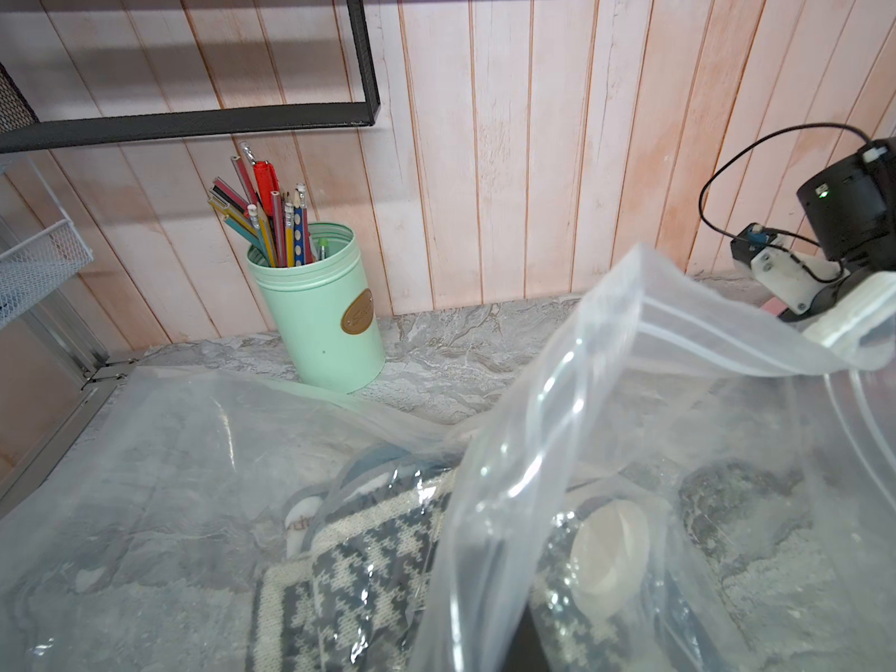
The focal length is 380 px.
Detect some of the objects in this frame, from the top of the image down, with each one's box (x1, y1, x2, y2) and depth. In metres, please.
1. red pen: [240, 142, 279, 218]; 0.302 m
2. mint green pencil cup: [247, 222, 385, 393]; 0.365 m

